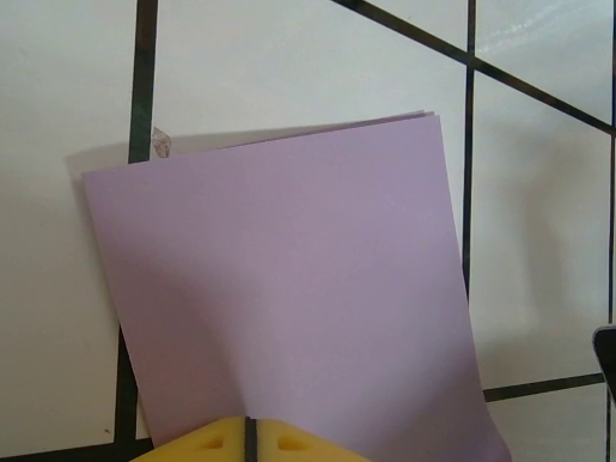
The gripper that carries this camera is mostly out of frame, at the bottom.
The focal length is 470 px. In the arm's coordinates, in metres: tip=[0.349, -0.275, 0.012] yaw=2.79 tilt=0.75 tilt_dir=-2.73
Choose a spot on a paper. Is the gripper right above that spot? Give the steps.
Paper: pixel (285, 273)
Going straight down, the gripper lands at: (241, 438)
Error right in the picture ≈ 0.011 m
Error up in the picture ≈ 0.034 m
Picture right, in the arm's axes = (cos(yaw), sin(yaw)) = (cos(2.79), sin(2.79)) = (-0.939, 0.344)
Picture up, in the arm's axes = (-sin(yaw), cos(yaw)) = (-0.344, -0.939)
Move = error right · picture right + error up · picture up = 0.011 · (-0.939, 0.344) + 0.034 · (-0.344, -0.939) = (-0.022, -0.028) m
Target = tip + move = (0.349, -0.275) + (-0.022, -0.028) = (0.327, -0.303) m
Distance to move = √((-0.022)² + (-0.028)²) = 0.036 m
Lined up (within 0.02 m)? 0.036 ≥ 0.02, so no
